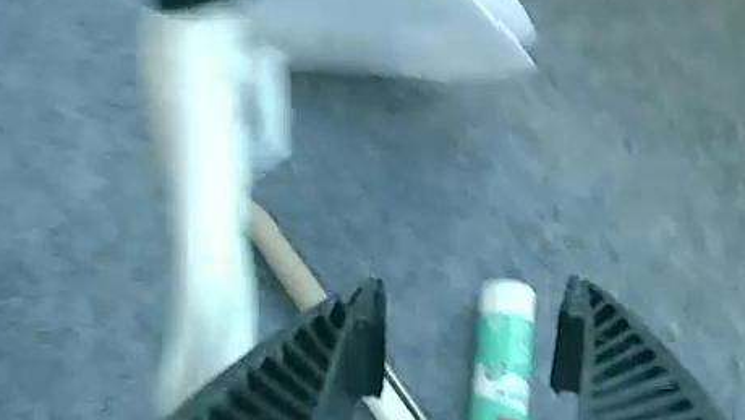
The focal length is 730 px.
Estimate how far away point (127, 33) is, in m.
0.337
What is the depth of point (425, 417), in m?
0.256
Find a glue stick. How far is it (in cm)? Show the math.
Location: (499, 402)
Opposite edges: (468, 402), (528, 406)
Apparent span = √((528 − 468)² + (406 − 402)²) = 60 px
Real span ≈ 2.0 cm
Depth = focal length × real span ÷ apparent span = 730 × 2.0 ÷ 60 = 24.3 cm
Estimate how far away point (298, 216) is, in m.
0.293
